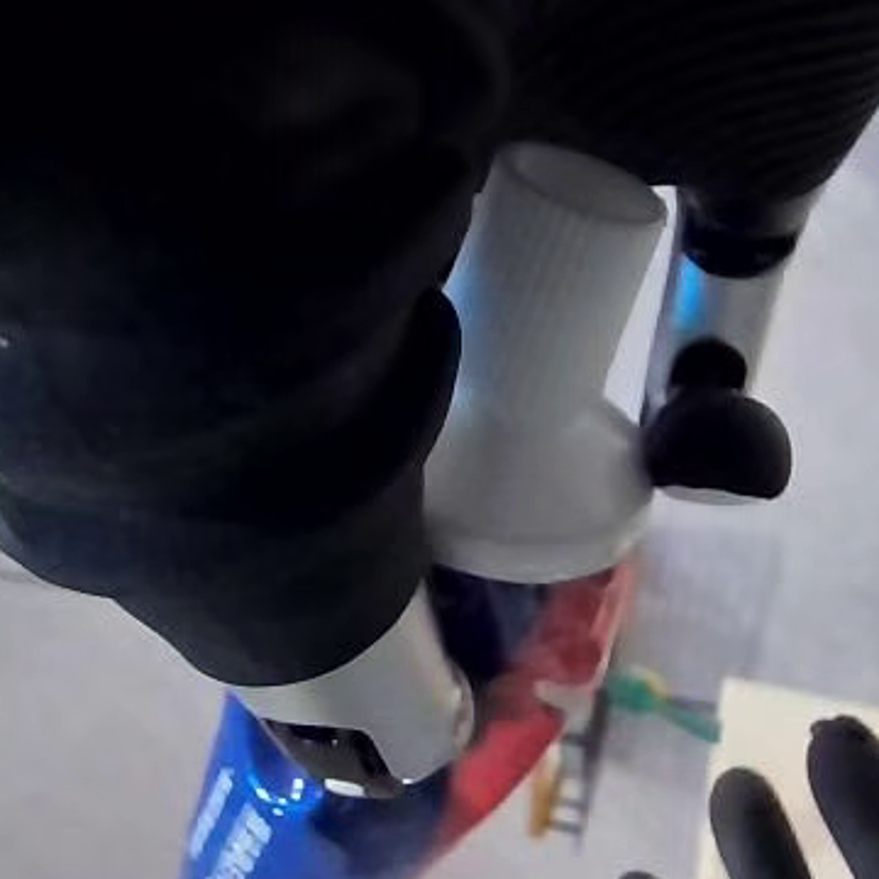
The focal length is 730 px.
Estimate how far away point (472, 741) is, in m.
0.108
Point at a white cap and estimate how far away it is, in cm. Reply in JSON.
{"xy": [535, 491], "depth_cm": 9.8}
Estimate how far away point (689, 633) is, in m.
0.698
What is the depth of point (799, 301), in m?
0.540
